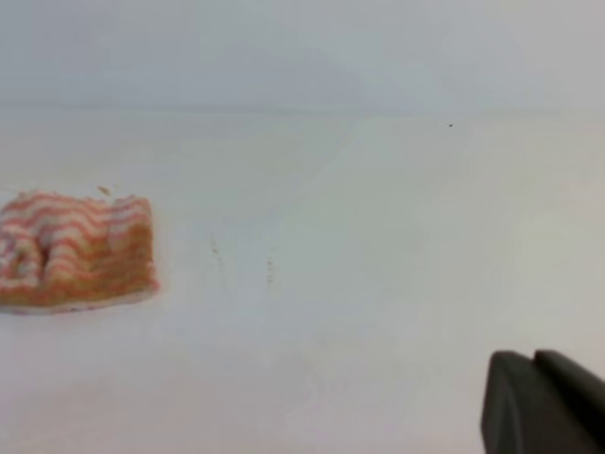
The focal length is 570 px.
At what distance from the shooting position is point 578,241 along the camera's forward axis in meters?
0.46

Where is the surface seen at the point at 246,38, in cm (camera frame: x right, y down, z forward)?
(-4.4, -19.6, 55.1)

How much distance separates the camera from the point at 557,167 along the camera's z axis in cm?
55.8

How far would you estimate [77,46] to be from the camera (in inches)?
21.20

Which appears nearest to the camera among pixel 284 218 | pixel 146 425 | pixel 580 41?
pixel 146 425

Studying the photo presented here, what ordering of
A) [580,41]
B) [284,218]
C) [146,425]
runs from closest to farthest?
[146,425] < [284,218] < [580,41]

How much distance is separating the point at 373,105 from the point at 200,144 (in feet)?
0.66

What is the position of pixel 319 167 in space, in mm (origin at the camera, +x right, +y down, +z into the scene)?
(24, -67, 506)

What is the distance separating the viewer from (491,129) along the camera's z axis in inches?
24.15

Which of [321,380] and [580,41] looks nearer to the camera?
[321,380]

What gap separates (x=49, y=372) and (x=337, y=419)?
151 millimetres

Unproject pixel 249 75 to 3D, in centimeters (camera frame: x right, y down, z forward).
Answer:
(-4.3, -16.7, 57.2)

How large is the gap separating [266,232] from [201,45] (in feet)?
0.76

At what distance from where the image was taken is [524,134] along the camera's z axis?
0.61 meters

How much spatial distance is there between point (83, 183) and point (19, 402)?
0.21 meters

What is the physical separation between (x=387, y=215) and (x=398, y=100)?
20.3 centimetres

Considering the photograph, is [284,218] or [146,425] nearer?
[146,425]

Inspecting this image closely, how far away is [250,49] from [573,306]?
365 millimetres

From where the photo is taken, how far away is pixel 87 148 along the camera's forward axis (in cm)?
49.3

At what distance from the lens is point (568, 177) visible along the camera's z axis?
1.785 ft

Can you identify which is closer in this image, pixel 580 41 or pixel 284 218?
pixel 284 218

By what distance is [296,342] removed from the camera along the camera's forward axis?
1.104ft

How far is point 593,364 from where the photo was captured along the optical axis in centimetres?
35.0
